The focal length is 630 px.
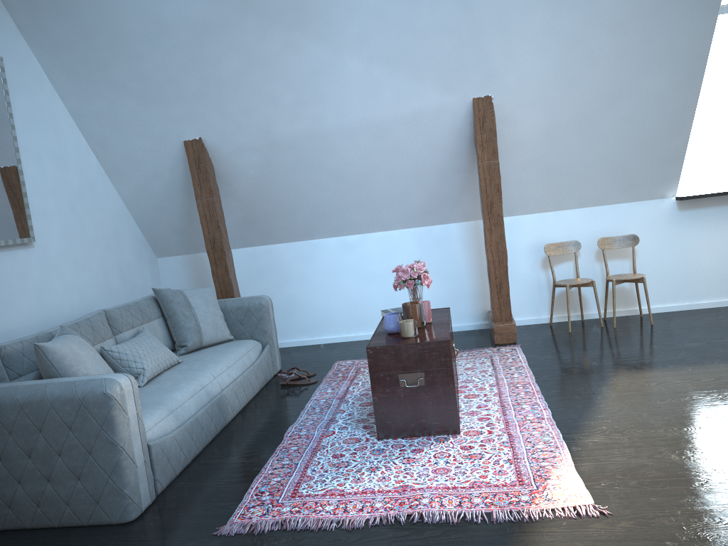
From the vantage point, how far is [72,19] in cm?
419

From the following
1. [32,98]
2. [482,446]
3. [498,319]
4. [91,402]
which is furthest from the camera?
[498,319]

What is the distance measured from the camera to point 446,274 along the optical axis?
5.53 meters

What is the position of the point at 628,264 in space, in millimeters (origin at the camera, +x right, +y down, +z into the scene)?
(2226, -69, 5314)

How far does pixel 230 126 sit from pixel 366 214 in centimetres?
135

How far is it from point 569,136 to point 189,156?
2.93 m

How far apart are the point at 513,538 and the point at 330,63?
10.9 ft

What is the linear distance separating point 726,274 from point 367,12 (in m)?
3.61

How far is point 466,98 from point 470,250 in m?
1.42

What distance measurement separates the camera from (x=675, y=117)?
15.2 feet

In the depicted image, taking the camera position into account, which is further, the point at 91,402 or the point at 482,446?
the point at 482,446

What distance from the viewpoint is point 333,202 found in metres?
5.32

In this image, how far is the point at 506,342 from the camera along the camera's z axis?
4909mm

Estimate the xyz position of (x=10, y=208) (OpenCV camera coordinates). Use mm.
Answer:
(-2206, -401, 3933)

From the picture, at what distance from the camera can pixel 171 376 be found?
12.2 feet

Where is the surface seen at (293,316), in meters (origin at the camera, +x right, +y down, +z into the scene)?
(-0.65, 0.40, 5.76)

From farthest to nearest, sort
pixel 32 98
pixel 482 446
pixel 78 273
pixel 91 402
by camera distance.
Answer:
pixel 78 273 > pixel 32 98 > pixel 482 446 > pixel 91 402

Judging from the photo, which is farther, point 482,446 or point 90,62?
point 90,62

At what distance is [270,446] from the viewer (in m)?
3.34

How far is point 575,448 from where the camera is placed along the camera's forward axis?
2.84 m

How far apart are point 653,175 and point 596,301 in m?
1.10

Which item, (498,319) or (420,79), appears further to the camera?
(498,319)

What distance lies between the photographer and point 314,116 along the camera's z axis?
15.4ft
